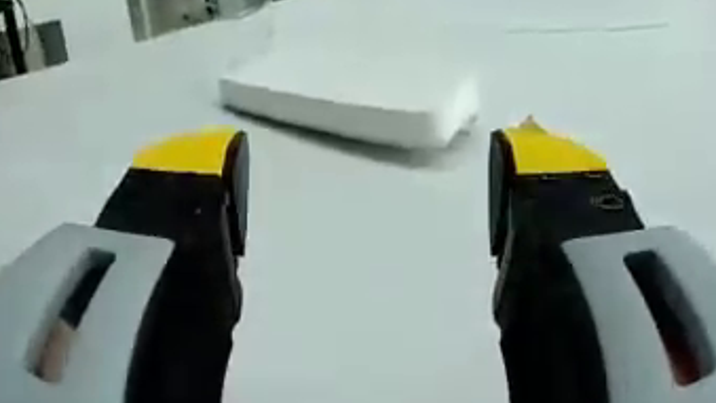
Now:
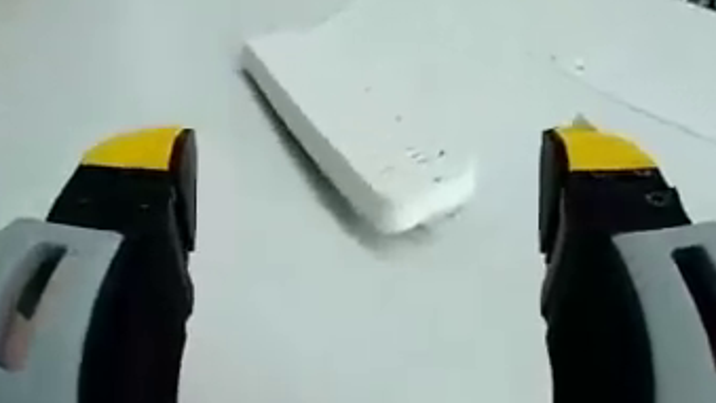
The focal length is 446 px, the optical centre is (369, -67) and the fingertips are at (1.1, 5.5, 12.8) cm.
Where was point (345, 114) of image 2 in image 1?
[348, 85]
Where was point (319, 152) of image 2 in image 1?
[342, 121]
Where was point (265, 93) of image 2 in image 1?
[260, 114]
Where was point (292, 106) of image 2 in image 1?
[300, 100]
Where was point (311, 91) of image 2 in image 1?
[309, 82]
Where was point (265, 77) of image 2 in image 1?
[256, 96]
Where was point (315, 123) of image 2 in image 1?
[331, 99]
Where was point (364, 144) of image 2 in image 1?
[380, 92]
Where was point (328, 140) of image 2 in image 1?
[350, 104]
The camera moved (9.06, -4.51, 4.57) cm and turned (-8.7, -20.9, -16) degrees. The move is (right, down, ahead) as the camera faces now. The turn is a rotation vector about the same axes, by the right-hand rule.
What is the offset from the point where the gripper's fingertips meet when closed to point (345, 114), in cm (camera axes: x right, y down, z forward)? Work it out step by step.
Same point in image 1: (348, 85)
Lens distortion: small
With the camera's turn undone = (348, 85) rotated by (8.7, 20.9, 16) degrees = (479, 28)
Shift in x = 479 − 345 = 134 px
Pixels from centre = 479 − 369 = 110 px
Depth = (focal length × move right − pixels from centre × move ahead) ÷ shift = (446 × 9.06 − 110 × 4.57) ÷ 134 = (4040.76 − 502.7) ÷ 134 = 3538.06 ÷ 134 = 26.4 cm
Right of the camera ≈ -1.5 cm
Down from the camera ≈ 11.4 cm
From the fingertips = (right, down, depth) − fingertips = (-1.5, 11.4, 26.4) − (1.1, 5.5, 12.8) = (-2.6, 5.9, 13.6) cm
Between the fingers? no
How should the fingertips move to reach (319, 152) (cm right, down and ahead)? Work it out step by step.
Same point in image 1: (342, 121)
Lens distortion: significant, but it mostly cancels in the depth
With the camera's turn undone = (342, 121) rotated by (8.7, 20.9, 16) degrees = (463, 58)
Shift in x = 463 − 319 = 144 px
Pixels from centre = 463 − 369 = 94 px
Depth = (focal length × move right − pixels from centre × move ahead) ÷ shift = (446 × 9.06 − 94 × 4.57) ÷ 144 = (4040.76 − 429.58) ÷ 144 = 3611.18 ÷ 144 = 25.1 cm
Right of the camera ≈ -3.1 cm
Down from the camera ≈ 13.6 cm
From the fingertips = (right, down, depth) − fingertips = (-3.1, 13.6, 25.1) − (1.1, 5.5, 12.8) = (-4.2, 8.1, 12.3) cm
Between the fingers? no
